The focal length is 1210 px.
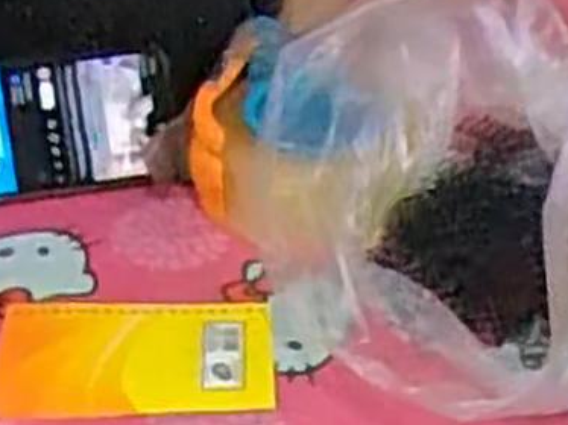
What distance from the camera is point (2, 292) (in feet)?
2.038

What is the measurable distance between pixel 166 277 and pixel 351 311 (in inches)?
4.17

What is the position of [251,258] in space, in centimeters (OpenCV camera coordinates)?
(-1.7, 2.5, 64.8)

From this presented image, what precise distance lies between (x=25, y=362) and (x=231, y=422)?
108 mm

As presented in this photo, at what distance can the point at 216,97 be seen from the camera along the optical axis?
67.5cm

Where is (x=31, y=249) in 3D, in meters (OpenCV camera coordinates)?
(-0.136, 0.020, 0.657)

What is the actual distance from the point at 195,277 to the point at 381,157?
0.382 feet

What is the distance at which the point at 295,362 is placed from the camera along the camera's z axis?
584mm

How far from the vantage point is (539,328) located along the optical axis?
0.601 m

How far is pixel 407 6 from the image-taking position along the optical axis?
0.691 meters

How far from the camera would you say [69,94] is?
26.86 inches

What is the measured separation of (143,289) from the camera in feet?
2.089

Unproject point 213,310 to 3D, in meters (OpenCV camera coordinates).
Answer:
(-0.036, 0.050, 0.611)

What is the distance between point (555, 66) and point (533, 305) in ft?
0.647

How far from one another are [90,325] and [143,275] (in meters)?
0.051

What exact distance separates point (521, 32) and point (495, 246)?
0.507 feet

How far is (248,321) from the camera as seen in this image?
604 millimetres

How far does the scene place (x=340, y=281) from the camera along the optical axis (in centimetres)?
61.2
